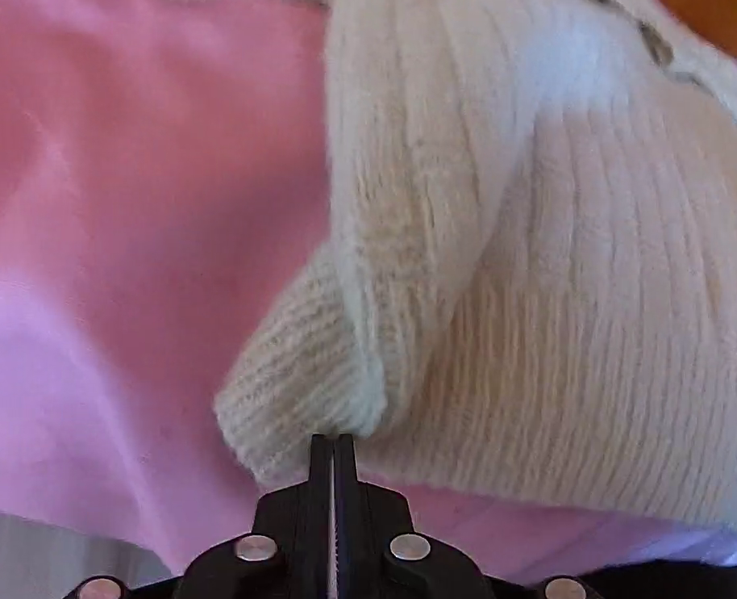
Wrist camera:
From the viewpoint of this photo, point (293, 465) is 4.2 inches away.
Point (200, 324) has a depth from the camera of 4.5 inches.
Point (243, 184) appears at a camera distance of 5.1 inches.
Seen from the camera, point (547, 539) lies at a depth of 5.4 inches.
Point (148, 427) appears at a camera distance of 4.1 inches.
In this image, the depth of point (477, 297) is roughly 5.1 inches.
